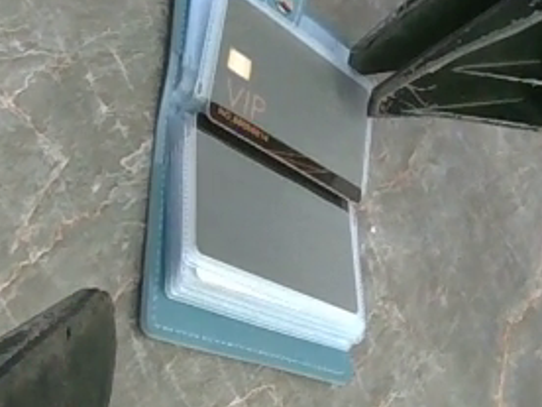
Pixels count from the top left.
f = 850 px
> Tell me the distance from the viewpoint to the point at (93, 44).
0.282m
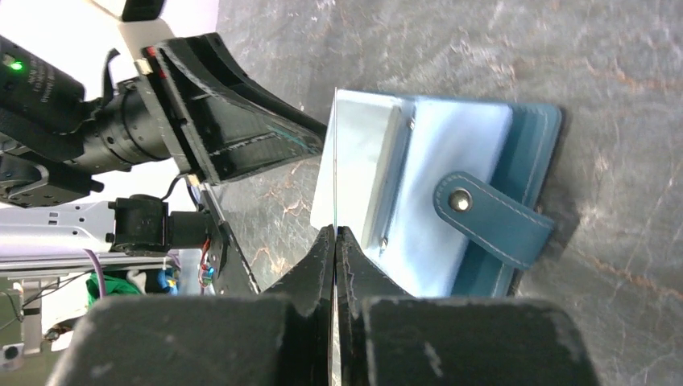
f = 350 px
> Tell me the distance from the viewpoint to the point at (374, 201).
0.203m
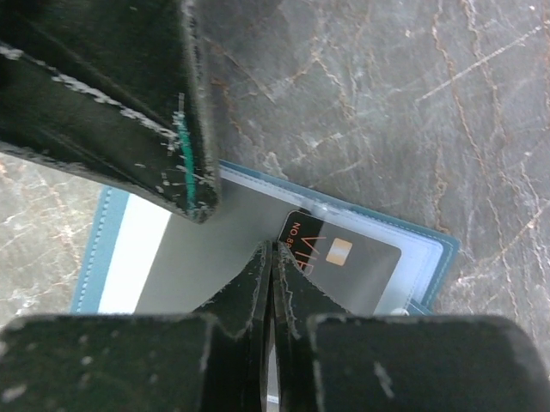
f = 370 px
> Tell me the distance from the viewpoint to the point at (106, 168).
0.105m
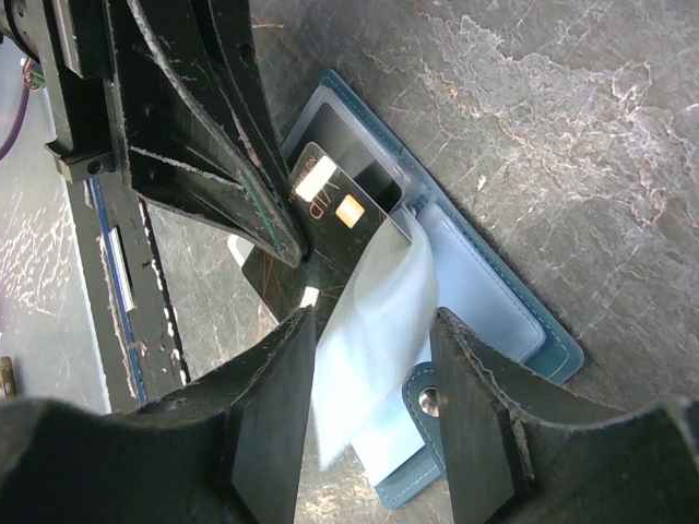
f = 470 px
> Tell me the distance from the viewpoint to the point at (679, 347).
0.122m
